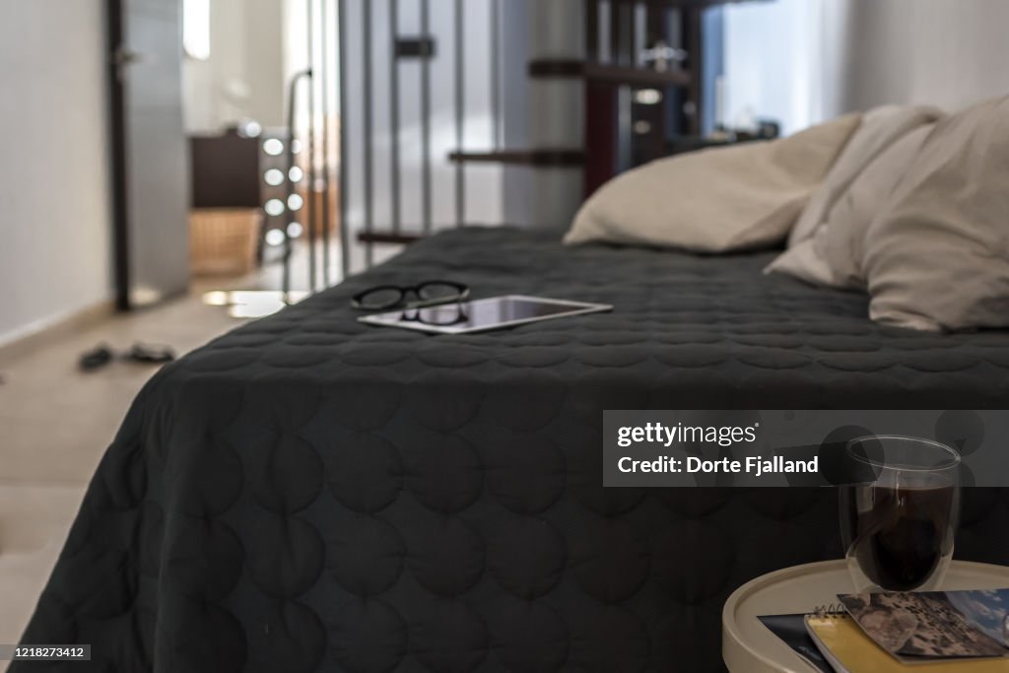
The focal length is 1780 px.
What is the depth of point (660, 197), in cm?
259.2
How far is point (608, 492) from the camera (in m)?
1.598
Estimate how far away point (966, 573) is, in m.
1.480
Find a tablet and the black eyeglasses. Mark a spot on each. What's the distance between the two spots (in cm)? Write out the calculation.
Tablet: pixel (482, 314), depth ≈ 186.9 cm
Black eyeglasses: pixel (406, 292), depth ≈ 196.3 cm
Offset in the image plane ≈ 9.0 cm
Depth offset = 196.3 − 186.9 = 9.4 cm
Total distance = √(offset in the image plane² + depth offset²) = √(9.0² + 9.4²) = 13.0 cm
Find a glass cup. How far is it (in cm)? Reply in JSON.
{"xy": [900, 511], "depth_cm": 140.3}
